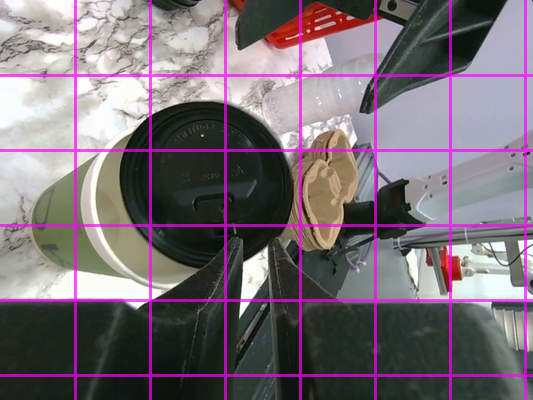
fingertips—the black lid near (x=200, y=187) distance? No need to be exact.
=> roughly 4 centimetres
